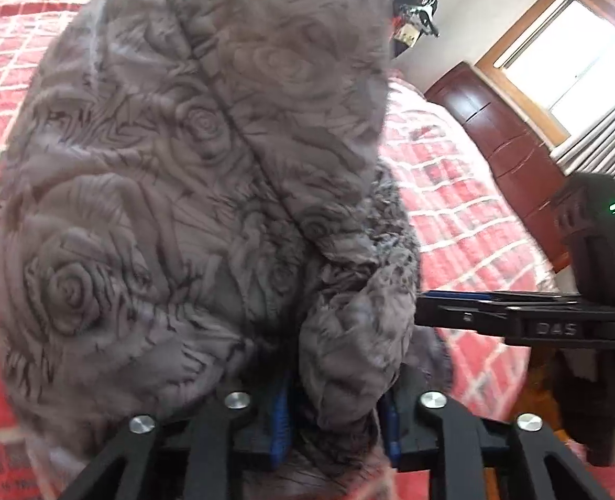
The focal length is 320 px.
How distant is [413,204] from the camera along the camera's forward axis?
403 millimetres

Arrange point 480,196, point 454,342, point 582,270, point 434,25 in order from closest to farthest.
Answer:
point 582,270
point 454,342
point 480,196
point 434,25

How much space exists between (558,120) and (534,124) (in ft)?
0.813

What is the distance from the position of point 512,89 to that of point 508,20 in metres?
0.663

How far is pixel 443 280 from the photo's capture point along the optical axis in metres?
0.333

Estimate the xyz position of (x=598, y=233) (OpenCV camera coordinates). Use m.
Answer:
(0.174, -0.011, 0.134)

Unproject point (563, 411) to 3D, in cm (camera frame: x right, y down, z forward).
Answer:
(17.6, 11.2, 14.9)

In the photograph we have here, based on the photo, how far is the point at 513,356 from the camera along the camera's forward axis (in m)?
0.324

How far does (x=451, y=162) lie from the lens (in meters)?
0.544

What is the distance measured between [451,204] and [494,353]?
26.3 cm

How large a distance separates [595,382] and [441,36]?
293.3 centimetres

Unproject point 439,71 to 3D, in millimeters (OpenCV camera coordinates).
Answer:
(1102, -1548, 2290)

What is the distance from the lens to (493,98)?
1994 millimetres

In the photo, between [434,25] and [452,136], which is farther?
[434,25]

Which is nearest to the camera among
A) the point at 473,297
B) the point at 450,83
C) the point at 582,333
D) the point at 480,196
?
the point at 582,333

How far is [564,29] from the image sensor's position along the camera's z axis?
148.7cm

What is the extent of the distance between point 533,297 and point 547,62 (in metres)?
2.752

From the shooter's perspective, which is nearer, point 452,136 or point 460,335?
point 460,335

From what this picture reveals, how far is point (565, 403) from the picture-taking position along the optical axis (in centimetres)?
14.8

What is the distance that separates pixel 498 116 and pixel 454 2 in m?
1.098

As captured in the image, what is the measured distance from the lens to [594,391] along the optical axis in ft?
0.431

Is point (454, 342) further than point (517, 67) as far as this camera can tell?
No

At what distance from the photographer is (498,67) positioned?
198.6cm
